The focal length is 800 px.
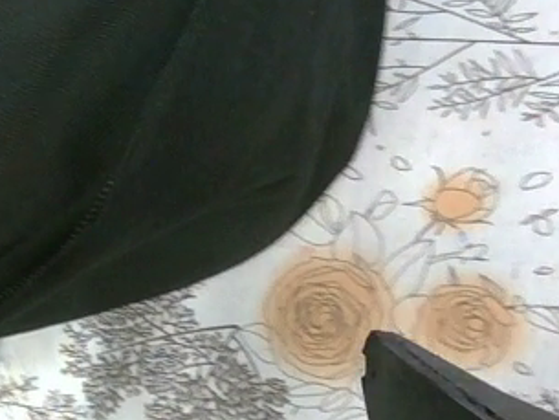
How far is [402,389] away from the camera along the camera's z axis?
13.2 centimetres

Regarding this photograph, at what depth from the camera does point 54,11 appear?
6.94 inches

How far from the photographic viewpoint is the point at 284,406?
25.6 cm

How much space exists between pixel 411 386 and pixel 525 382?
0.436 feet

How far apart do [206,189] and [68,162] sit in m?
0.03

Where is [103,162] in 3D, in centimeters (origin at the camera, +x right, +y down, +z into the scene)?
(-3.8, -1.0, 16.8)

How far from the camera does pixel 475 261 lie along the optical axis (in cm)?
25.5

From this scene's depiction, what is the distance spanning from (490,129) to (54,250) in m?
0.15

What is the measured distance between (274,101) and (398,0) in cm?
10.3

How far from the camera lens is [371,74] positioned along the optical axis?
0.851 feet

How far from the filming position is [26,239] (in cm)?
16.6

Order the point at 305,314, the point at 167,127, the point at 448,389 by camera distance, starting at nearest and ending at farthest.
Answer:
the point at 448,389 < the point at 167,127 < the point at 305,314

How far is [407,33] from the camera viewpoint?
26.9 centimetres

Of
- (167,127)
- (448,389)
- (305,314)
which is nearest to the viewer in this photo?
(448,389)

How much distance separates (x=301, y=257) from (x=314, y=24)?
0.307 ft

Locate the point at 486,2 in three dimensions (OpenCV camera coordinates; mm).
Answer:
(63, -64, 267)

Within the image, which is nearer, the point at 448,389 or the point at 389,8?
the point at 448,389

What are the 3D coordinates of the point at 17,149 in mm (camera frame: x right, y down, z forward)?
(-59, -14, 173)

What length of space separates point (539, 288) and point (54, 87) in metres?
0.16

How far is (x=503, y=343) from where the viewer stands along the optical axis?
24.9 centimetres

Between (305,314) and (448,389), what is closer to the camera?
(448,389)

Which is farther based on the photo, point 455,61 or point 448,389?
point 455,61

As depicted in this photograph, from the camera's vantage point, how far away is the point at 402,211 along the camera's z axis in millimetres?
260
